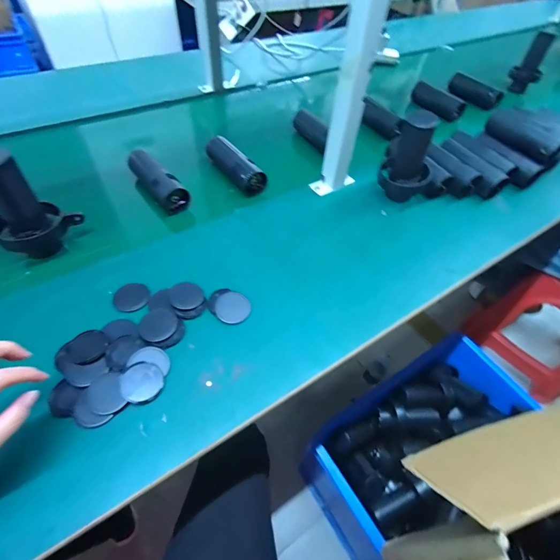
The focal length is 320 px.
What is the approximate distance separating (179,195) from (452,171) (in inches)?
21.96

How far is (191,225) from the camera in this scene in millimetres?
602

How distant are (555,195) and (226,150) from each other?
756 mm

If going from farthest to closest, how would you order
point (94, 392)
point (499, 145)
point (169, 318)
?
1. point (499, 145)
2. point (169, 318)
3. point (94, 392)

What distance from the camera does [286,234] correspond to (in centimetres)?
64.0

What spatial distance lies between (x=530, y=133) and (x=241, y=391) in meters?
0.824

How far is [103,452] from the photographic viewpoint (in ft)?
1.194

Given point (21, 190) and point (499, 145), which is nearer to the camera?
point (21, 190)

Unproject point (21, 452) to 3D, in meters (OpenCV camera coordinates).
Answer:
(-0.289, 0.193, 0.360)

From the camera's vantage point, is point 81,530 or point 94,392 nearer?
point 81,530

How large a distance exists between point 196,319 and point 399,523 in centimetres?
63.9

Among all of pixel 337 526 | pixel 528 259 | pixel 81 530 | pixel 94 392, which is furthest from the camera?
pixel 528 259

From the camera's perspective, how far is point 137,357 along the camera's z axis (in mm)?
418

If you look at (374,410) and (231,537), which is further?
(374,410)

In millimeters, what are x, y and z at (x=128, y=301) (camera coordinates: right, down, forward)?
(-223, 32, 476)

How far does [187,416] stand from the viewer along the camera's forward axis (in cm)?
39.2

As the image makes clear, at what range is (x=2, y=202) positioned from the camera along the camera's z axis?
1.530 ft

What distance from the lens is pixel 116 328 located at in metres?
0.449

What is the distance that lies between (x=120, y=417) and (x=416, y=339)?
1336 millimetres

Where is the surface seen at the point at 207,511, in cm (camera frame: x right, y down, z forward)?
(-11.2, 36.1, 50.4)

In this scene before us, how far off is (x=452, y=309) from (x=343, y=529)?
93.7 centimetres

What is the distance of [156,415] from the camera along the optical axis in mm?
388

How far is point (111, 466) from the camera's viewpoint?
357mm
